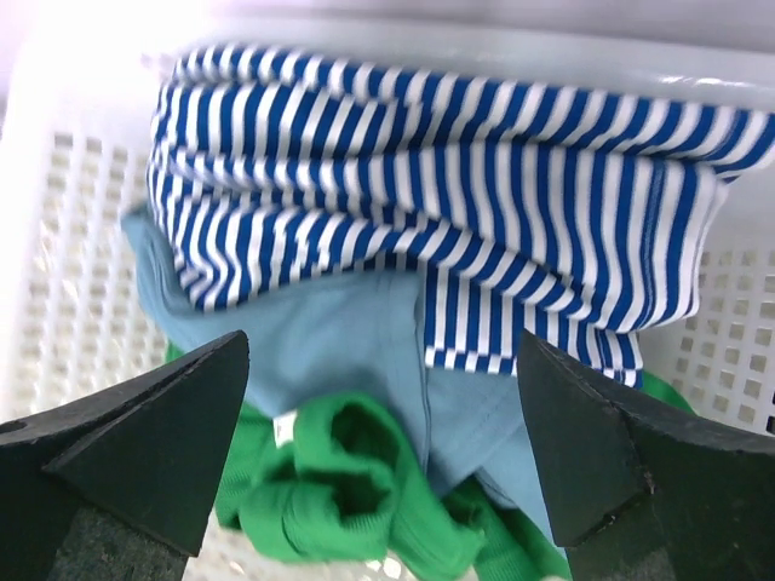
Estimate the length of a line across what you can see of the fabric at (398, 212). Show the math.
Real size ≈ 24.4 cm
Opposite edges: (148, 180), (699, 252)
Size in the image = √((699 − 148)² + (252 − 180)²) = 556 px
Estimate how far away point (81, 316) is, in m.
0.243
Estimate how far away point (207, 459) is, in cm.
11.9
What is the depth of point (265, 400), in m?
0.224
